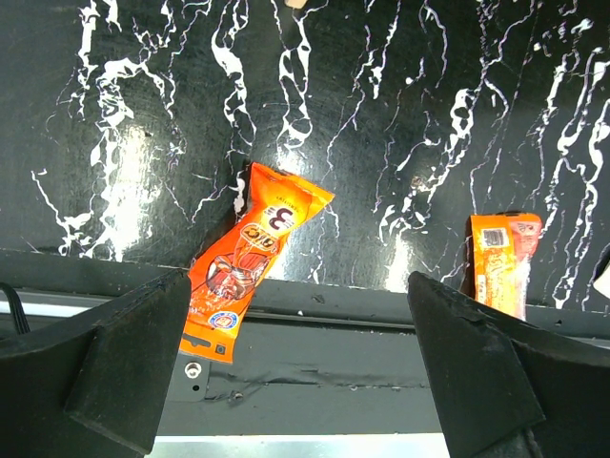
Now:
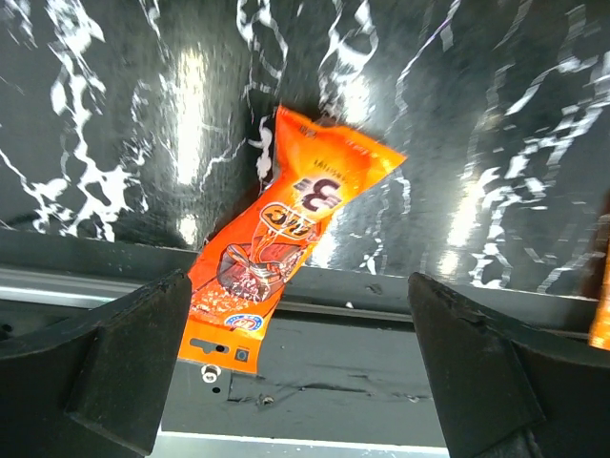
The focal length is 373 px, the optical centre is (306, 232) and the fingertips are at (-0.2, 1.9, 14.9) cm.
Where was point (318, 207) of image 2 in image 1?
[280, 227]
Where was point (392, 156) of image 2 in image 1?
[325, 195]
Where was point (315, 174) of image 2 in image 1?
[277, 204]
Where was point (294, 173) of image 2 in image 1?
[264, 203]
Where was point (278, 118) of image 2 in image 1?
[253, 169]
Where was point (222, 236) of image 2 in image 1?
[209, 252]
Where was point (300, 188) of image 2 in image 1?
[268, 213]
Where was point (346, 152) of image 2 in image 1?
[296, 191]
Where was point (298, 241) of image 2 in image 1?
[266, 252]
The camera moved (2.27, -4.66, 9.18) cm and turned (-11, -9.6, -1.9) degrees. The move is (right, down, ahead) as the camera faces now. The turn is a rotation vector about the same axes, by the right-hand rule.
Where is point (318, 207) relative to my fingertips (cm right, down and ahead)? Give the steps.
Same point in image 1: (280, 227)
Lens distortion: small
Corrected for the turn = (280, 227) rotated by (11, 9.6, 1.9) degrees = (344, 154)
Disparity in y = 154 - 207 = -53 px
Pixels from centre = 154 - 232 = -78 px
Depth = (focal length × move down - pixels from centre × move ahead) / disparity = (373 × (-4.66) - (-78) × 9.18) / (-53) = (-1738.18 - (-716.04)) / (-53) = -1022.14 / (-53) = 19.3 cm
Right of the camera = (x - centre x) × depth / focal length = (318 - 306) × 19.3 / 373 = 0.6 cm
Down from the camera = (y - centre y) × depth / focal length = (207 - 232) × 19.3 / 373 = -1.3 cm
From the fingertips = (right, down, depth) - fingertips = (0.6, -1.3, 19.3) - (-0.2, 1.9, 14.9) = (0.8, -3.2, 4.4) cm
Would the fingertips close on that exact spot? no
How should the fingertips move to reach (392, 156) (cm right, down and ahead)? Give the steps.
Same point in image 1: (325, 195)
Lens distortion: small
Corrected for the turn = (325, 195) rotated by (11, 9.6, 1.9) degrees = (394, 120)
Disparity in y = 120 - 156 = -36 px
Pixels from centre = 120 - 232 = -112 px
Depth = (focal length × move down - pixels from centre × move ahead) / disparity = (373 × (-4.66) - (-112) × 9.18) / (-36) = (-1738.18 - (-1028.16)) / (-36) = -710.02 / (-36) = 19.7 cm
Right of the camera = (x - centre x) × depth / focal length = (392 - 306) × 19.7 / 373 = 4.5 cm
Down from the camera = (y - centre y) × depth / focal length = (156 - 232) × 19.7 / 373 = -4.0 cm
From the fingertips = (right, down, depth) - fingertips = (4.5, -4.0, 19.7) - (-0.2, 1.9, 14.9) = (4.7, -5.9, 4.8) cm
Would the fingertips close on that exact spot? no
